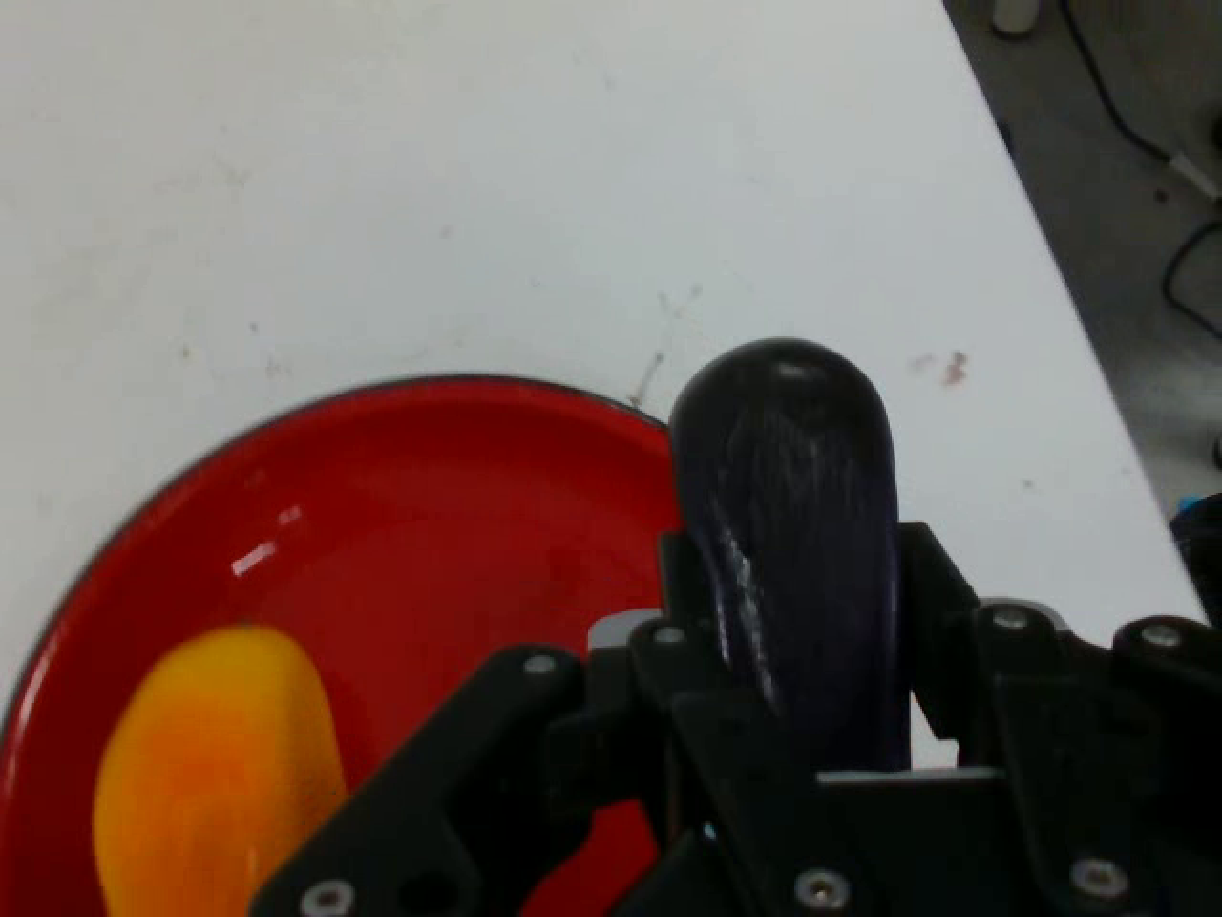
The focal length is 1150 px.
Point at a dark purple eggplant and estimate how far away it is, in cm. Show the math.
Location: (778, 428)
Opposite edges: (704, 565), (896, 549)
Apparent size = √((896 − 704)² + (565 − 549)²) = 193 px
Real size ≈ 3.1 cm
Distance from the camera = focal length × real size ÷ apparent size = 1150 × 3.1 ÷ 193 = 18.5 cm
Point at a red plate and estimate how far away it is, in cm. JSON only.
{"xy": [417, 526], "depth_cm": 36.1}
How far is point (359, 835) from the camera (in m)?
0.111
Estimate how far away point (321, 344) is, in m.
0.393
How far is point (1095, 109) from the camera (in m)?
1.110
